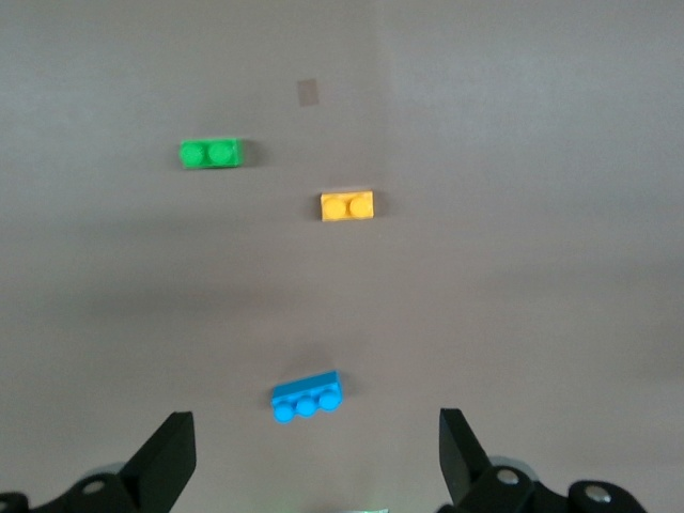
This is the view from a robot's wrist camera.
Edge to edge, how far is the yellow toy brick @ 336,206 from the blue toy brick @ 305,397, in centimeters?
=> approx. 22.3 centimetres
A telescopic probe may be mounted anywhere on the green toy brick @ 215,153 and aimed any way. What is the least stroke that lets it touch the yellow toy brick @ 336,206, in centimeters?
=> approx. 10.3 centimetres
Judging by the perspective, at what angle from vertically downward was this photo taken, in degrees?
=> approx. 15°
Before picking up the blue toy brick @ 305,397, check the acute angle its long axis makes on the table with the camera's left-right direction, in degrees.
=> approx. 15°
